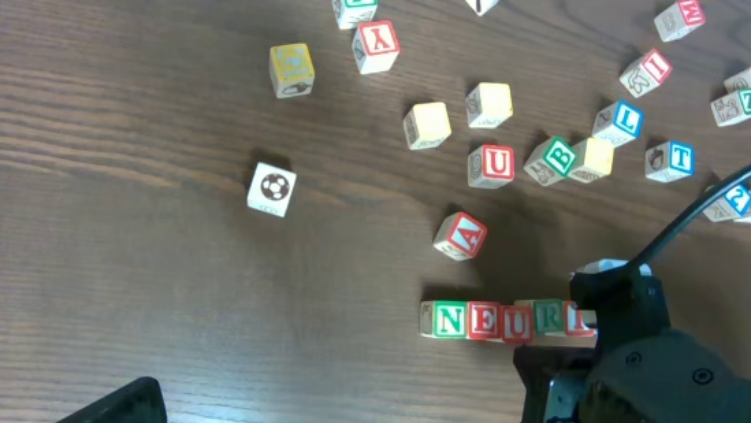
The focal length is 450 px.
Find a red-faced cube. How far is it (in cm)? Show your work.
Location: (493, 158)
Opposite edges: (468, 167), (513, 167)
Span in the image = 513 - 468 = 45 px
Real span: about 3.9 cm
Distance = focal length * real span / span in the image = 450 * 3.9 / 45 = 39.0 cm
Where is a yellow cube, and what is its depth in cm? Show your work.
Location: (593, 166)
Opposite edges: (588, 182), (596, 140)
Span in the image = sqrt((596 - 588)^2 + (182 - 140)^2) = 43 px
Real span: about 4.0 cm
Distance = focal length * real span / span in the image = 450 * 4.0 / 43 = 41.9 cm
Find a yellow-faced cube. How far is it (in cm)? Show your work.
Location: (426, 122)
Opposite edges: (404, 129), (448, 122)
Span in the image = sqrt((448 - 404)^2 + (129 - 122)^2) = 45 px
Real span: about 4.0 cm
Distance = focal length * real span / span in the image = 450 * 4.0 / 45 = 40.0 cm
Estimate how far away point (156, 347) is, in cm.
33.0
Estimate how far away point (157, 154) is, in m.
0.351
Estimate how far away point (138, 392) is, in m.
0.089
